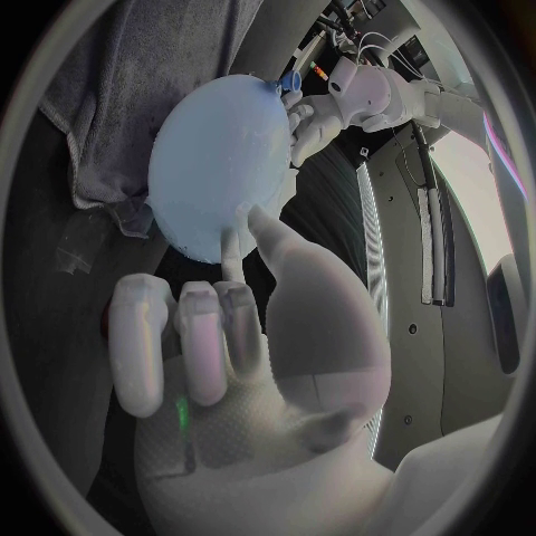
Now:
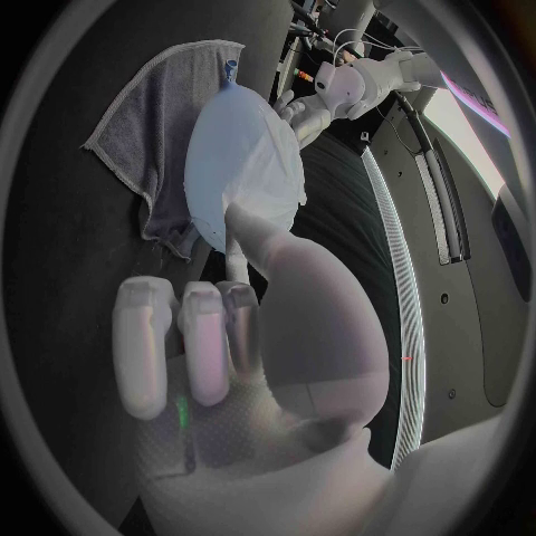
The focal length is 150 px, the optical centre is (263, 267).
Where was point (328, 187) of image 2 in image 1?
[319, 189]
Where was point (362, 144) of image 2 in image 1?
[360, 159]
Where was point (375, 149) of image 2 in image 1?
[372, 167]
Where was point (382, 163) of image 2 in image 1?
[375, 183]
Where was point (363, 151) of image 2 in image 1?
[359, 165]
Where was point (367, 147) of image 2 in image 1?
[364, 163]
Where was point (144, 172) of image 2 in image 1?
[81, 101]
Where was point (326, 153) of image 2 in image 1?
[323, 155]
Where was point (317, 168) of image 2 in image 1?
[312, 167]
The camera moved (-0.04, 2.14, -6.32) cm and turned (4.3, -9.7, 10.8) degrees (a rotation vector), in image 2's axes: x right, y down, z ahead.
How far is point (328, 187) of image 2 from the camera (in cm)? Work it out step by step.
Match in image 1: (319, 189)
Lens distortion: too large to triangulate
Depth ~ 126.2 cm
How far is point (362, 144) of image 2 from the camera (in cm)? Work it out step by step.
Match in image 1: (360, 159)
Lens distortion: too large to triangulate
Depth ~ 181.2 cm
